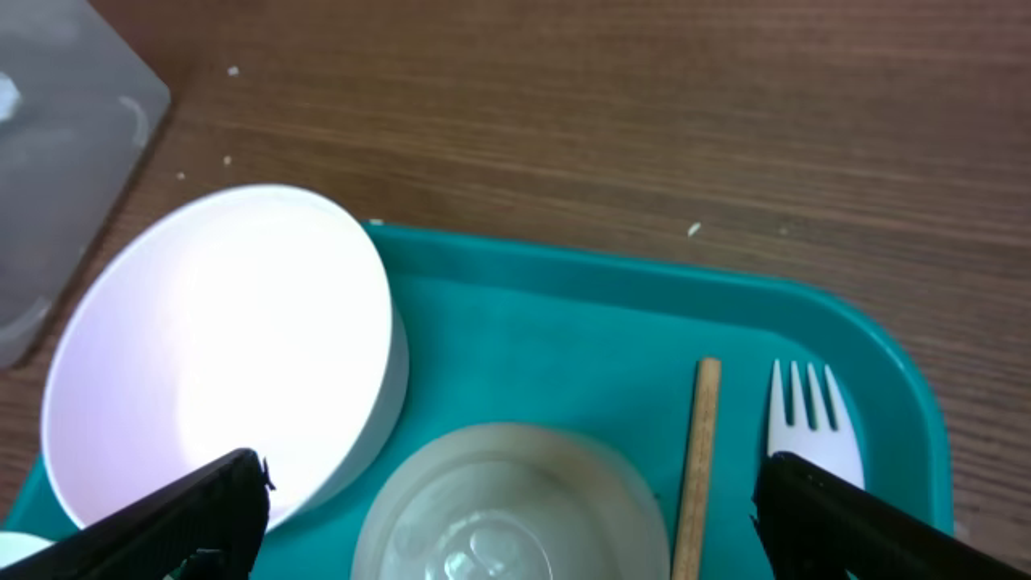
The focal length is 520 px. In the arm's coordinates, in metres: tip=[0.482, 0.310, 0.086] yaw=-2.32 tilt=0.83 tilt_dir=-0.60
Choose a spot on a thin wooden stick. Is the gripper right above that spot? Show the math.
Thin wooden stick: at (703, 451)
Where the gripper would land: (554, 491)
Offset right in the image: about 0.049 m
Offset up in the image: about 0.012 m
Image right, in the arm's axes = (cos(yaw), sin(yaw)) = (cos(-2.32), sin(-2.32)) = (-0.681, -0.732)
Image up, in the arm's axes = (-sin(yaw), cos(yaw)) = (0.732, -0.681)
Move = offset right * image right + offset up * image up = 0.049 * (-0.681, -0.732) + 0.012 * (0.732, -0.681) = (-0.025, -0.044) m
Target = tip + move = (0.482, 0.310) + (-0.025, -0.044) = (0.457, 0.266) m
Length of the move = sqrt((-0.025)^2 + (-0.044)^2) = 0.051 m
Lined up (within 0.02 m)? 0.051 >= 0.02, so no
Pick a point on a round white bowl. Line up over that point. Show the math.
Round white bowl: at (218, 363)
Where the gripper would land: (554, 491)
Offset right in the image: about -0.132 m
Offset up in the image: about 0.047 m
Image right, in the arm's axes = (cos(yaw), sin(yaw)) = (cos(-2.32), sin(-2.32)) = (-0.681, -0.732)
Image up, in the arm's axes = (-sin(yaw), cos(yaw)) = (0.732, -0.681)
Move = offset right * image right + offset up * image up = -0.132 * (-0.681, -0.732) + 0.047 * (0.732, -0.681) = (0.124, 0.065) m
Target = tip + move = (0.482, 0.310) + (0.124, 0.065) = (0.606, 0.375) m
Length of the move = sqrt(0.124^2 + 0.065^2) = 0.140 m
Lined up before moving (within 0.02 m)? 0.140 >= 0.02, so no
